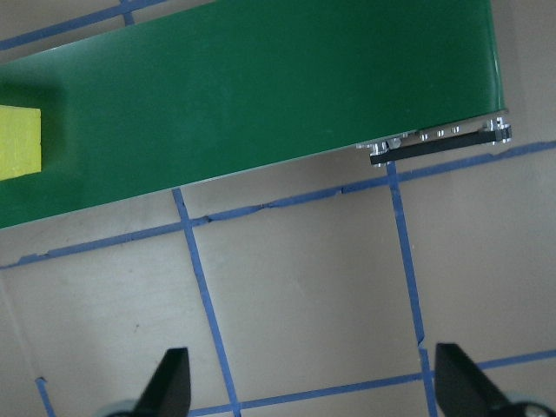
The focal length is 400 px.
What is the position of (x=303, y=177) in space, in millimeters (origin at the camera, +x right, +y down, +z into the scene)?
(25, -34, 452)

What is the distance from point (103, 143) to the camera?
0.383m

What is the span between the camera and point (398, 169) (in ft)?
1.455

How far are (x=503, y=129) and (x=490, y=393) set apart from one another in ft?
1.017

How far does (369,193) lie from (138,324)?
323 millimetres

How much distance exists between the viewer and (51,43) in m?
0.440

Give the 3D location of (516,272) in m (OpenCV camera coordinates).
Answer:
(0.267, 0.074, 0.456)

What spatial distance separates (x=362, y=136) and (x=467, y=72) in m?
0.106

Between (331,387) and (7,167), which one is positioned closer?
(7,167)

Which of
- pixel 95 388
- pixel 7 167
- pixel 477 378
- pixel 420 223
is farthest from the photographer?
pixel 95 388

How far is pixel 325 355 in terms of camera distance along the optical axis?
490 mm

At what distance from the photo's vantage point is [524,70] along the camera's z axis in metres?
0.416

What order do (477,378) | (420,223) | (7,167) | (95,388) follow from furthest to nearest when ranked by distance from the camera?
(95,388), (420,223), (7,167), (477,378)

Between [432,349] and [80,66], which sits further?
[432,349]

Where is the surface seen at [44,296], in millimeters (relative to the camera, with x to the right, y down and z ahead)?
(-295, 111, 499)

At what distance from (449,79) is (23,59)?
39.3 cm

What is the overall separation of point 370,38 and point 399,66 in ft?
0.116

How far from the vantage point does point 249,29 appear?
35.9 centimetres

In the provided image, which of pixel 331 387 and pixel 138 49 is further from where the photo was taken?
pixel 331 387

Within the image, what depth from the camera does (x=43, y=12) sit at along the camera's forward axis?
434mm

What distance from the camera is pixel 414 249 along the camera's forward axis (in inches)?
18.07

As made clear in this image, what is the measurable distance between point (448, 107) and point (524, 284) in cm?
24.1

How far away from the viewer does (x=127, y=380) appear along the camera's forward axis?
1.686 feet
